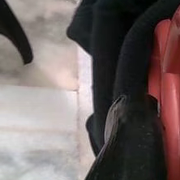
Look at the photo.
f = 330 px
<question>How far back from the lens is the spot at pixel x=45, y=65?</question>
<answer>95 cm</answer>
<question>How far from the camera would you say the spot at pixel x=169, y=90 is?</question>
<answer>8 cm</answer>
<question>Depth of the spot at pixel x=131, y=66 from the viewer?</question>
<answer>10 cm</answer>
